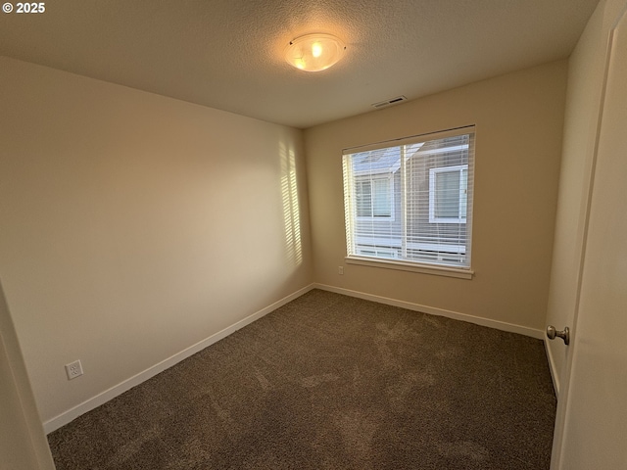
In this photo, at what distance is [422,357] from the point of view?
224 centimetres

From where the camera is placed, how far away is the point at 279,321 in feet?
10.0

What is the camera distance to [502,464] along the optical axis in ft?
4.48

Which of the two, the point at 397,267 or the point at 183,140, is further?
the point at 397,267

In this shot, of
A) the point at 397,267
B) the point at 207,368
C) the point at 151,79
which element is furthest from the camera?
the point at 397,267

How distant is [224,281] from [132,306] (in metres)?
0.85

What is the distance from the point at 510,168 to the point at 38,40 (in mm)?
3352

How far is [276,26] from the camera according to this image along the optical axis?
4.76 ft

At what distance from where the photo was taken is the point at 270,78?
204 centimetres

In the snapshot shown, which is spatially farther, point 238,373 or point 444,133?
point 444,133

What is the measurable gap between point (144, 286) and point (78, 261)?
0.48 meters

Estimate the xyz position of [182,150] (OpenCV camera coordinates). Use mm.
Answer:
(-1171, -758, 2375)

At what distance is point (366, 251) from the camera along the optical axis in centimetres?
350

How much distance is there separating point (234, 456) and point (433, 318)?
7.41ft

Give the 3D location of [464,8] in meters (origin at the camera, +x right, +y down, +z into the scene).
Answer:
(0.79, -1.18, 1.39)

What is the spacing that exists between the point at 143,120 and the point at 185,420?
2.23m

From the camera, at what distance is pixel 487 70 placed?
214 cm

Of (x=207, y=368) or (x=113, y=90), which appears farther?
(x=207, y=368)

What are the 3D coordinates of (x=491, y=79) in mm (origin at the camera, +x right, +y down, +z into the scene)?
(1543, -1347, 2303)

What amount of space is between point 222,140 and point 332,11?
169 cm

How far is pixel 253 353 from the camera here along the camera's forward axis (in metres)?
2.46

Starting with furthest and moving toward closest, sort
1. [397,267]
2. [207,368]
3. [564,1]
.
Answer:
[397,267], [207,368], [564,1]

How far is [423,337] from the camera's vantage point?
2543mm
